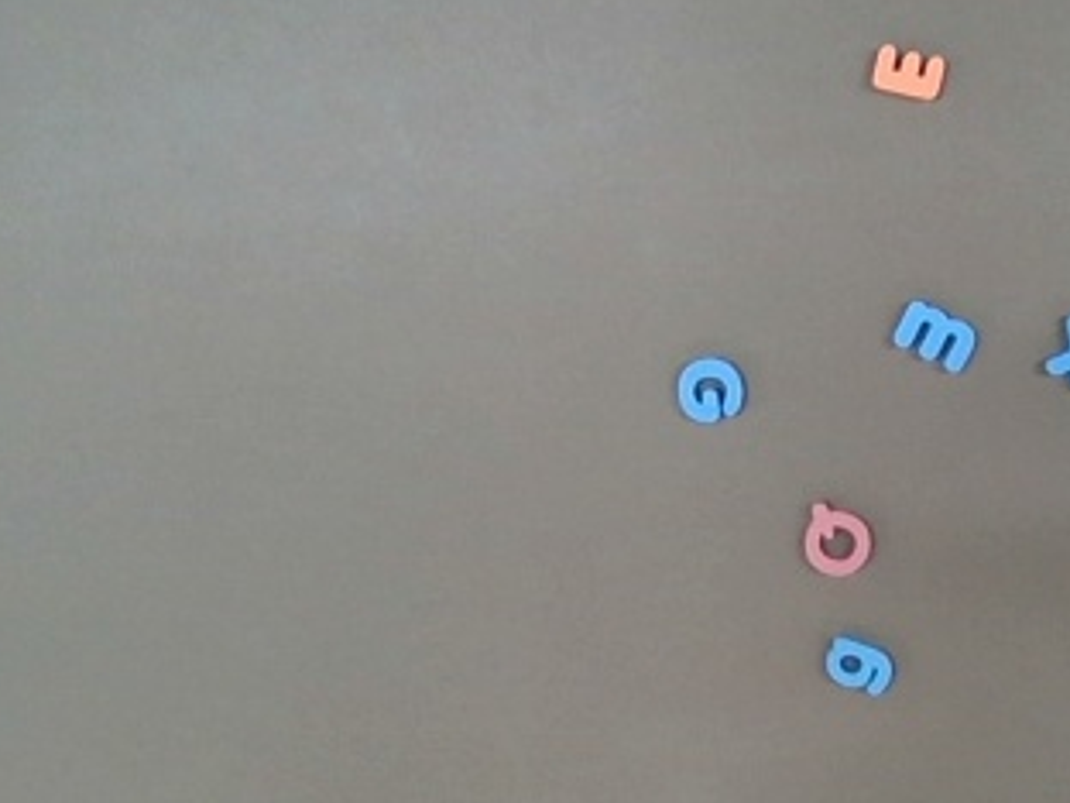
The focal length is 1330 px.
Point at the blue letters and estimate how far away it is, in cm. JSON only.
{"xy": [934, 338], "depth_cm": 65.1}
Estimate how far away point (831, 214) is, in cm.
64.9
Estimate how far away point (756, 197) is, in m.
0.650
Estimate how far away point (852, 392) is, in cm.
66.2
